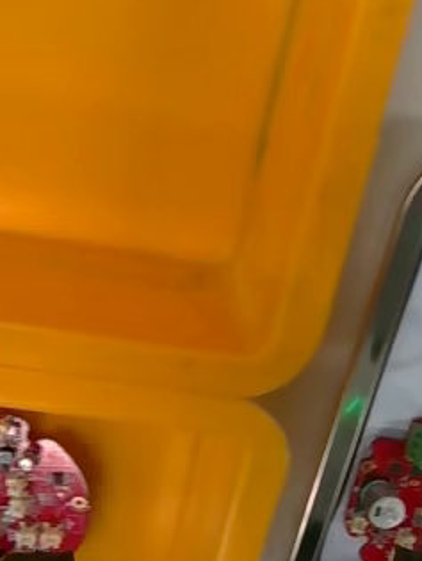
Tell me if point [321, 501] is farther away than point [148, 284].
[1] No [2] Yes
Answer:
2
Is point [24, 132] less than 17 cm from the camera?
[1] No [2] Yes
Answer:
1
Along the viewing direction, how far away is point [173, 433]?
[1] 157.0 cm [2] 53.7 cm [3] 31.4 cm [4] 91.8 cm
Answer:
3
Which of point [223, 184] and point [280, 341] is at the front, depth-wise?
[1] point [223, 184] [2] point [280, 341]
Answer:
2
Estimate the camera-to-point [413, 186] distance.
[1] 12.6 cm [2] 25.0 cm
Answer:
2
